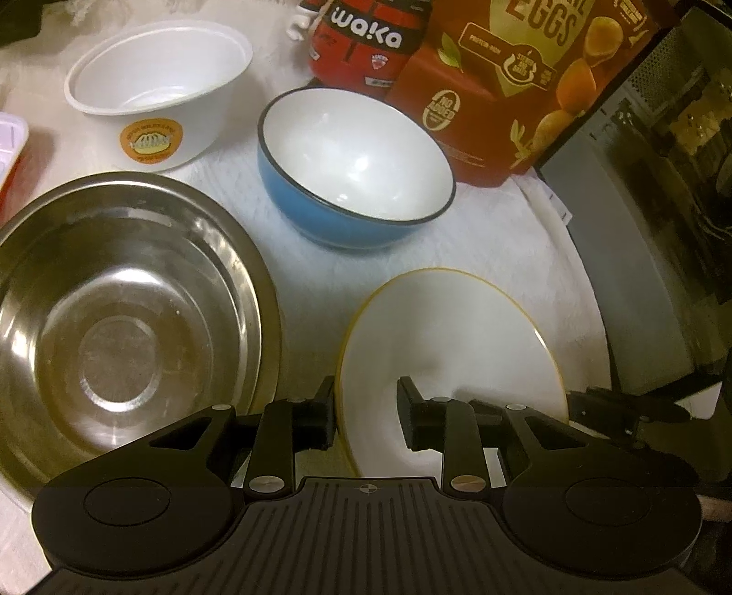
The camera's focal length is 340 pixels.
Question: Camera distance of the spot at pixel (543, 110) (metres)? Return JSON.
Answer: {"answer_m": 0.280}

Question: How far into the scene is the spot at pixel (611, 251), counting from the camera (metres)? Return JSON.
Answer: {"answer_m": 0.306}

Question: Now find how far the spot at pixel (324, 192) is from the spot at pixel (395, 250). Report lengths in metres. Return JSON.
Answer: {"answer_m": 0.076}

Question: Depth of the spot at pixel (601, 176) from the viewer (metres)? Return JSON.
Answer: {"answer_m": 0.324}

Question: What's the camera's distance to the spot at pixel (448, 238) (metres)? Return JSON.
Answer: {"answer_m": 0.310}

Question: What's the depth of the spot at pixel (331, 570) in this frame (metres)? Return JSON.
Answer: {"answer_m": 0.038}

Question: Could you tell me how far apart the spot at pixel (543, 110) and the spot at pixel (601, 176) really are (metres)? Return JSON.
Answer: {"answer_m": 0.121}

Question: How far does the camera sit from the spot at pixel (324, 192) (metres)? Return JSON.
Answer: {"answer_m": 0.271}

